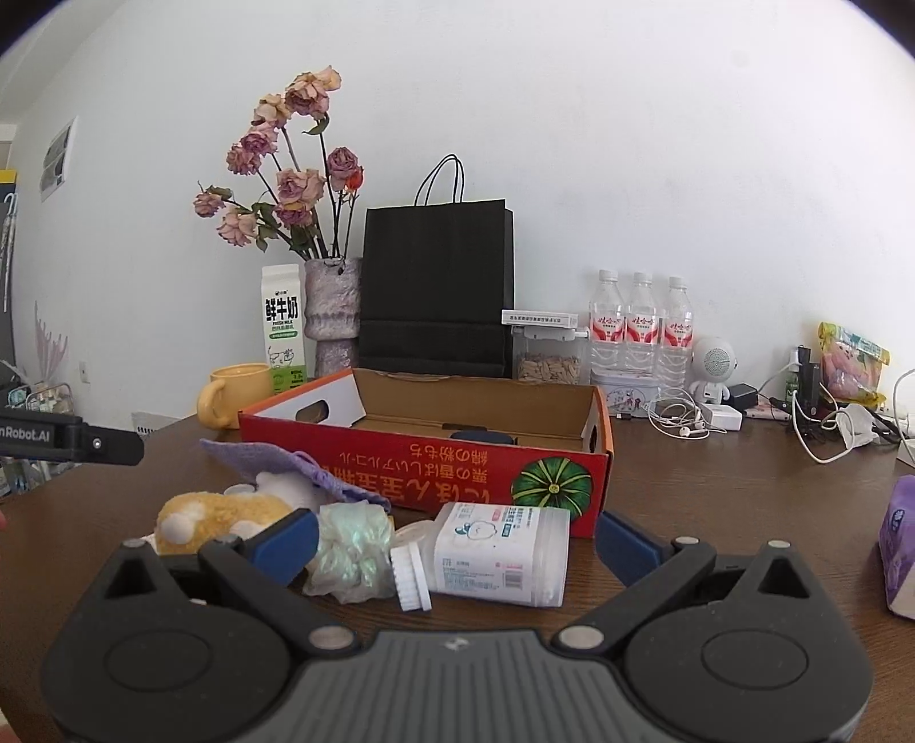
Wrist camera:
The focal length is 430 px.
Question: Along the viewing direction, how far away is the white plastic jar at (478, 550), in centimetres? Digits only.
Answer: 22.6

Question: length the white plastic jar at (478, 550) please
(Unit: centimetres) Digits only.
Answer: 9.6

Question: I'd like the distance from the camera to the cardboard box at (554, 424). (Unit: centimetres) Digits only.
Answer: 51.1

